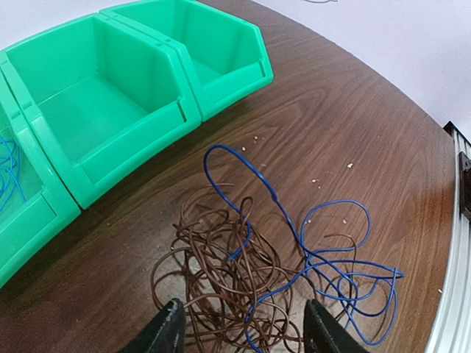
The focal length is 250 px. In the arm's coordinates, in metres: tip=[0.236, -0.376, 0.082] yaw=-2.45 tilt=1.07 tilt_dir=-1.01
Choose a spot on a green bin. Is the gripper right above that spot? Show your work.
Green bin: at (221, 51)
Going straight down, the gripper lands at: (220, 322)
Error right in the picture ≈ -0.023 m
Error up in the picture ≈ 0.283 m
Picture right, in the arm's axes = (cos(yaw), sin(yaw)) = (cos(-2.45), sin(-2.45)) = (-0.770, -0.638)
Picture up, in the arm's axes = (-sin(yaw), cos(yaw)) = (0.638, -0.770)
Move = error right × picture right + error up × picture up = -0.023 × (-0.770, -0.638) + 0.283 × (0.638, -0.770) = (0.198, -0.203) m
New position = tip + move = (0.236, -0.376) + (0.198, -0.203) = (0.434, -0.579) m
Distance to move = √(0.198² + (-0.203)²) = 0.284 m
Lined up (within 0.02 m)? 0.284 ≥ 0.02, so no
